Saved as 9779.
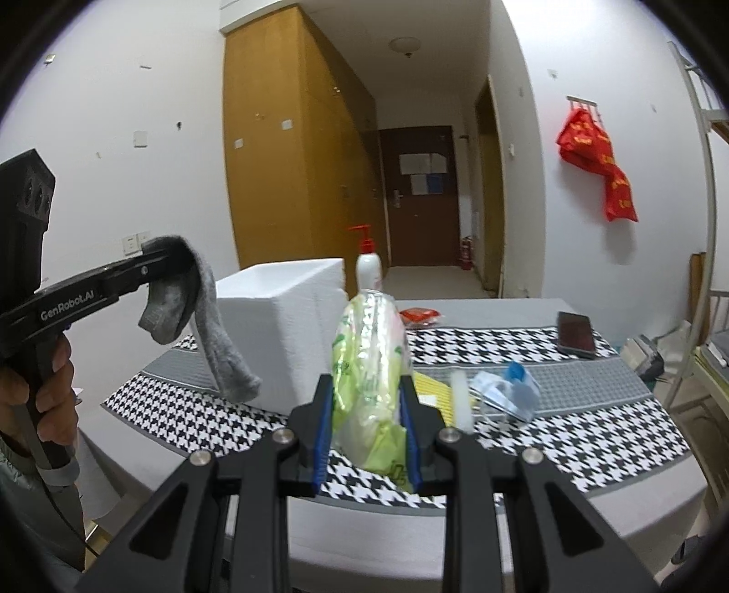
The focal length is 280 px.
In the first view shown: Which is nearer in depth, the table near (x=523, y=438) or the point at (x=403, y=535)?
Between the table near (x=523, y=438) and the point at (x=403, y=535), the one closer to the camera is the point at (x=403, y=535).

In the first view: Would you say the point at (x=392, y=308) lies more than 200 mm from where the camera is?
nope

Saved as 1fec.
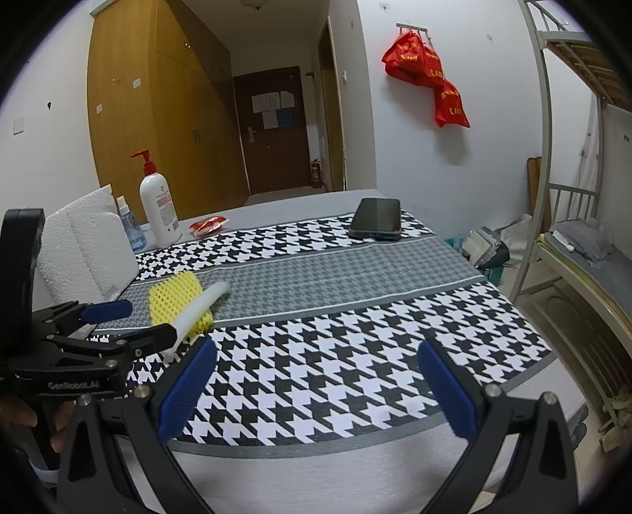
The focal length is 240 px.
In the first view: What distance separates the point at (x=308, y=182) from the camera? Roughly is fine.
The z-distance from the camera to the point at (x=308, y=182) is 1462 mm.

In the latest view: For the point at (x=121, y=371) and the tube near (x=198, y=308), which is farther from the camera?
From the camera's viewpoint, the farther of the point at (x=121, y=371) and the tube near (x=198, y=308) is the tube near (x=198, y=308).

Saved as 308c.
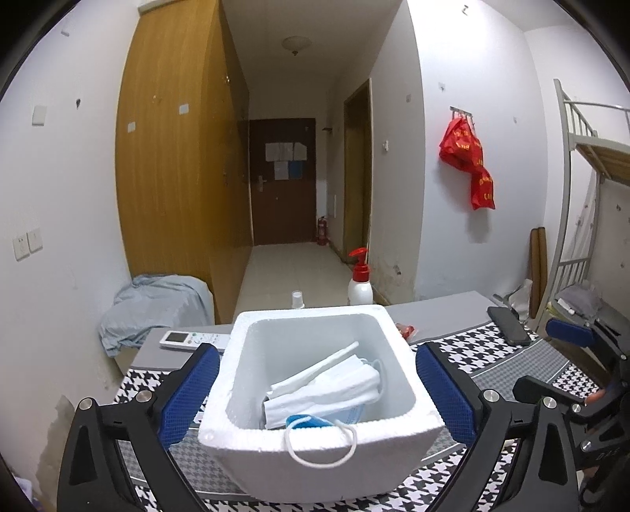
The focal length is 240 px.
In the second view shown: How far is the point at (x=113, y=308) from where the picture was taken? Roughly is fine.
The camera depth at the point at (x=113, y=308) is 168 mm.

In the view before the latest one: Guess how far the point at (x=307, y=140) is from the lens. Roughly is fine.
The range from the camera to the point at (x=307, y=140) is 3403 mm.

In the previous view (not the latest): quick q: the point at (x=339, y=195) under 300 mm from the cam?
nope

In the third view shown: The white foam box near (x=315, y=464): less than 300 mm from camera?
yep

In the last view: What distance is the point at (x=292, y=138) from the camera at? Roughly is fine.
The photo places the point at (x=292, y=138) at a depth of 3308 mm.

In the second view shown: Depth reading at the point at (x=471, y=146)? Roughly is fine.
The camera depth at the point at (x=471, y=146) is 1158 mm.

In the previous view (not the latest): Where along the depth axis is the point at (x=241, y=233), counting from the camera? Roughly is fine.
The camera depth at the point at (x=241, y=233) is 408 mm.

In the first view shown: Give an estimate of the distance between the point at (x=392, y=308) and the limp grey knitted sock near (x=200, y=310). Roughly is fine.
The actual distance between the point at (x=392, y=308) and the limp grey knitted sock near (x=200, y=310) is close to 125 mm.

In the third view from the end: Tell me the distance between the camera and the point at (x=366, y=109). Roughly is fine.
The depth of the point at (x=366, y=109) is 2720 mm.

